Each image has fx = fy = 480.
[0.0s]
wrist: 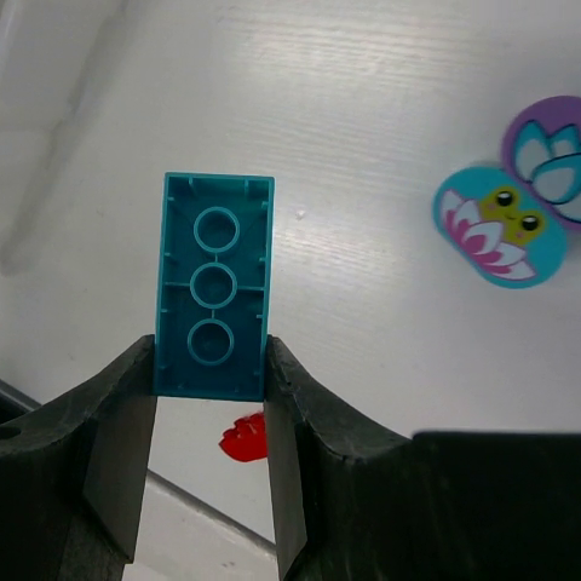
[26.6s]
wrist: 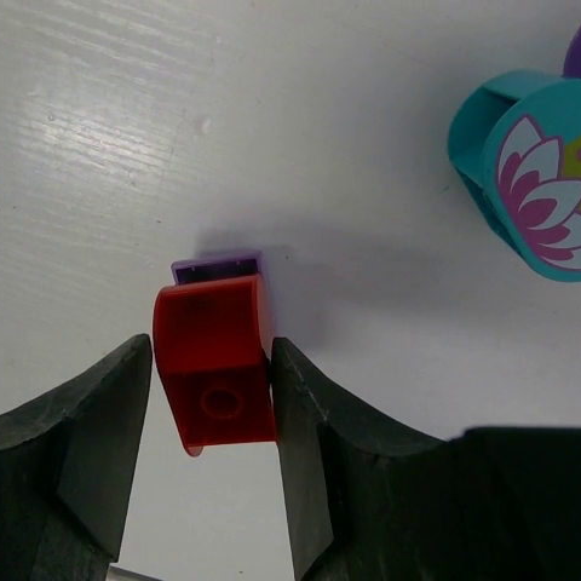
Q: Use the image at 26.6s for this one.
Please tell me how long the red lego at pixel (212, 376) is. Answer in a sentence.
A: In the real world, the longest dimension of the red lego at pixel (212, 376) is about 52 mm.
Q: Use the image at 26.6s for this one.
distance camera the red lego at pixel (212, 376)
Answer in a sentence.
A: The range from the camera to the red lego at pixel (212, 376) is 138 mm.
